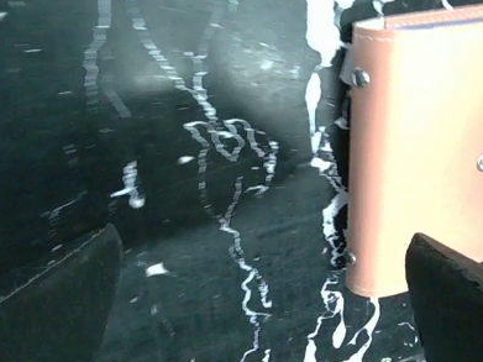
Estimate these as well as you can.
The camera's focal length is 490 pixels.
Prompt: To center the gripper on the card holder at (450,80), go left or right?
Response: Right.

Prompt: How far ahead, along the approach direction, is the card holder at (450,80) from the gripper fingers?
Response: 1.9 in.

